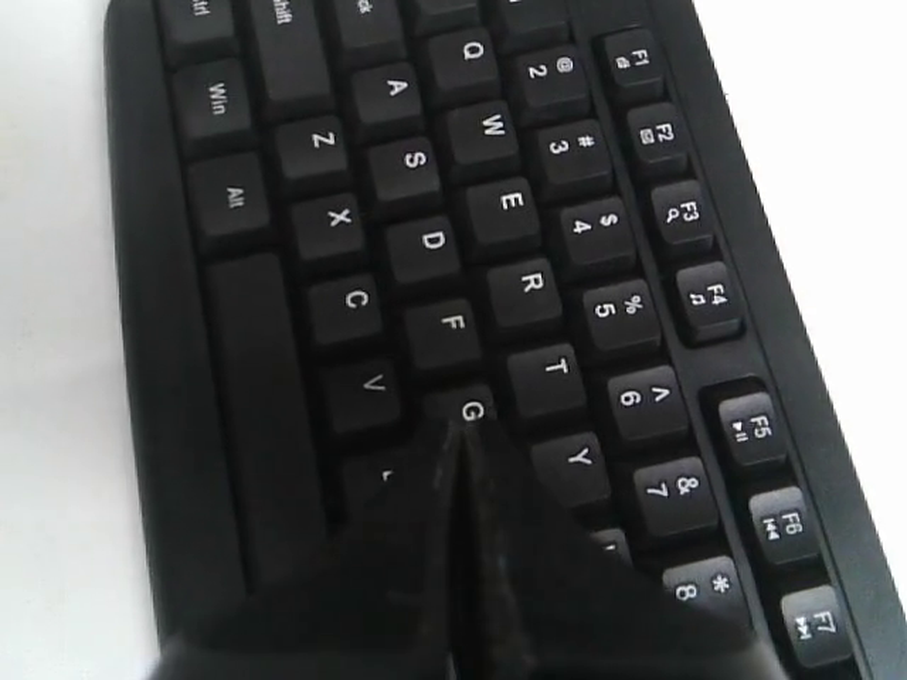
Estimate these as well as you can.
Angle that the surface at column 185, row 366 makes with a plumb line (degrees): 81 deg
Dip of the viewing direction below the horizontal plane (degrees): 80 deg
